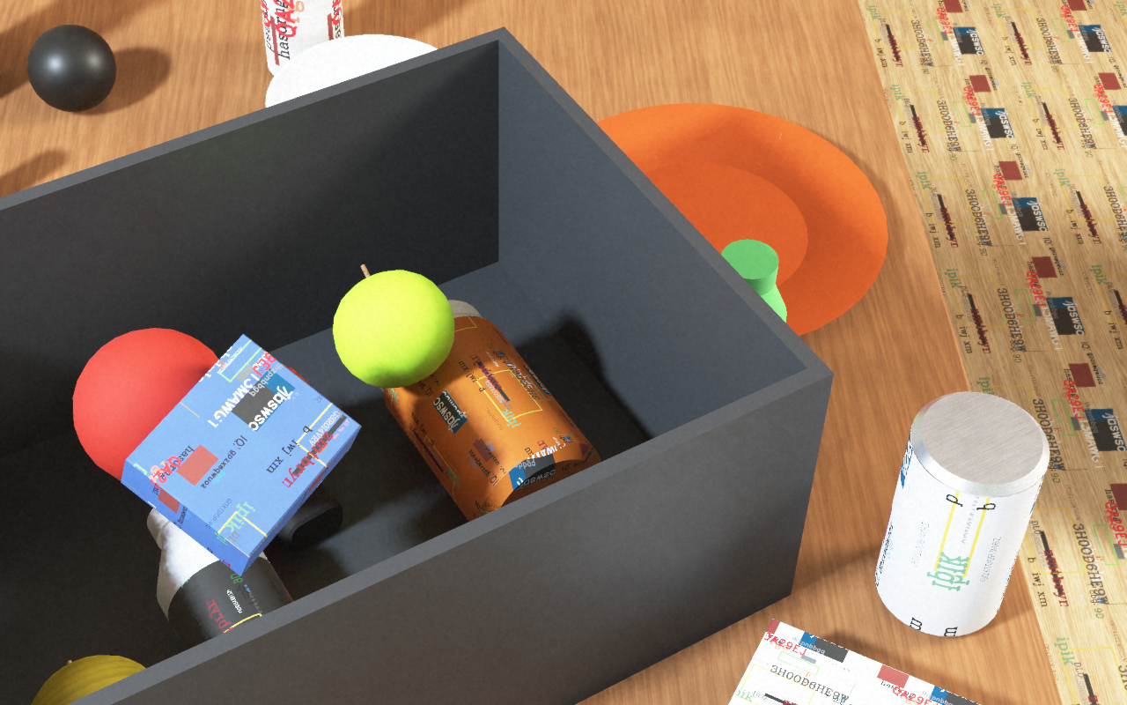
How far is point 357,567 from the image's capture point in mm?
951

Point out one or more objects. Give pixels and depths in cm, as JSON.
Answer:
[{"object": "ball", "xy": [71, 68], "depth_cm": 116.5}, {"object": "can", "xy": [960, 512], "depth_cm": 85.8}]

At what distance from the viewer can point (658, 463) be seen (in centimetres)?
79.6

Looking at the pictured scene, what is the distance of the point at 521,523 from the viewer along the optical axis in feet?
2.521

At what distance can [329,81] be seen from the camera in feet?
3.948

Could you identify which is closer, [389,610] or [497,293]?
[389,610]

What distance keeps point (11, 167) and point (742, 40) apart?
50.3cm

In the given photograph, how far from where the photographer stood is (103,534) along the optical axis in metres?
0.962

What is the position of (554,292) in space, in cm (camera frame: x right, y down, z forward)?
(-0.5, -3.5, 105.4)

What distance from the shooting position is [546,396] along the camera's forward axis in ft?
3.119

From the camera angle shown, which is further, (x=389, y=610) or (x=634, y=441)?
(x=634, y=441)

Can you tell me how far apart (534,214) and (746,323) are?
0.212 meters

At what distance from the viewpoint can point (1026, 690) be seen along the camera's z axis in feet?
2.994

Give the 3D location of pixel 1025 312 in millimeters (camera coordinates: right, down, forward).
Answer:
(594, -52, 2336)

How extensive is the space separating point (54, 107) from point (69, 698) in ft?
1.637

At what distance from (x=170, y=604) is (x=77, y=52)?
44.0 centimetres

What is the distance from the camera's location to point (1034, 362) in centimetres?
227.5

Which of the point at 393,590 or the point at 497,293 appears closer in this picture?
the point at 393,590
